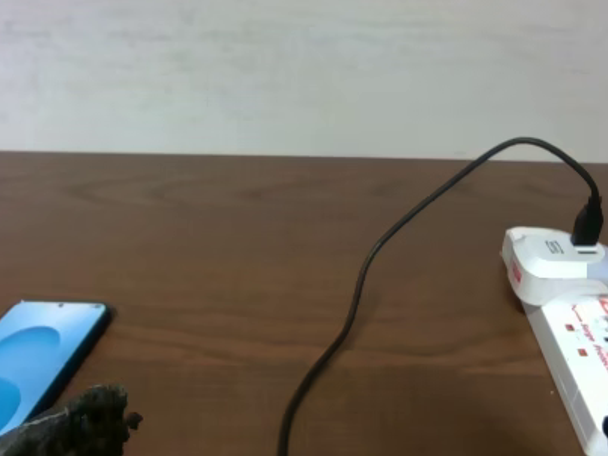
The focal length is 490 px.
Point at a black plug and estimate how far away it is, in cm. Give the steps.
Position in the image: (587, 228)
Edge pixels: (583, 244), (597, 195)
Size in the image = √((597 - 583)² + (244 - 195)²) = 51 px
Real size ≈ 3.6 cm
Depth = focal length × real size / size in the image = 490 × 3.6 / 51 = 34.6 cm
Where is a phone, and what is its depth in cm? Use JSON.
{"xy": [6, 379], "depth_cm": 29.6}
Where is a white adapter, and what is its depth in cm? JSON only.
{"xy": [563, 275], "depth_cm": 32.3}
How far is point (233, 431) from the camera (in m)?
0.277
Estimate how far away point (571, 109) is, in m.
0.565
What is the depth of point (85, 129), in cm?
59.9
